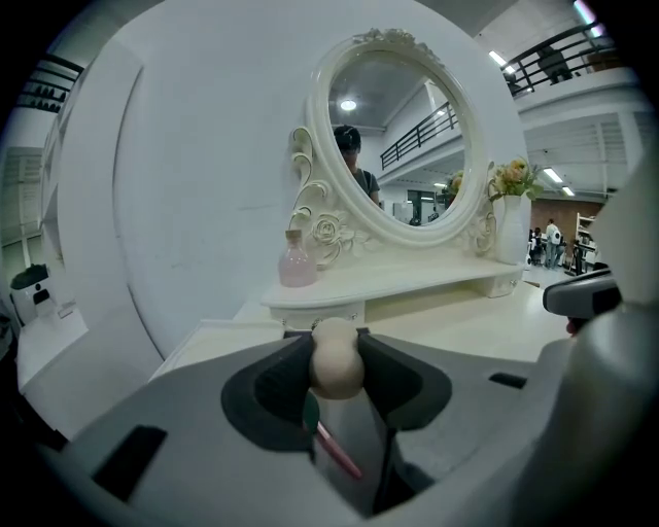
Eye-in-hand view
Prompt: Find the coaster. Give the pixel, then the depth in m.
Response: This image doesn't seem to have a coaster in it.

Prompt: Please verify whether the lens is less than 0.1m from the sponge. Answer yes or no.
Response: Yes

